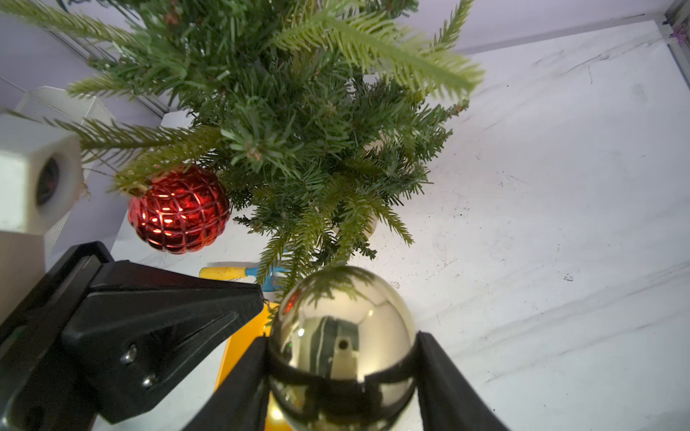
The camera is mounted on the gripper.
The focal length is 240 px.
Please report the distance between the lens and the red faceted bauble at pixel 179,209. Use cm. No need to be exact. Format: JSON
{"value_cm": 15}

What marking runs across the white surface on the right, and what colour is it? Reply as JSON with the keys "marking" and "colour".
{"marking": "marble-like veins", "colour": "grey"}

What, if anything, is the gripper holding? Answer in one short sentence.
The gripper is holding a shiny gold ball ornament.

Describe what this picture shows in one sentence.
A black gripper holds a shiny gold ball ornament beside a small artificial Christmas tree with a red bauble, above a white marble-look surface.

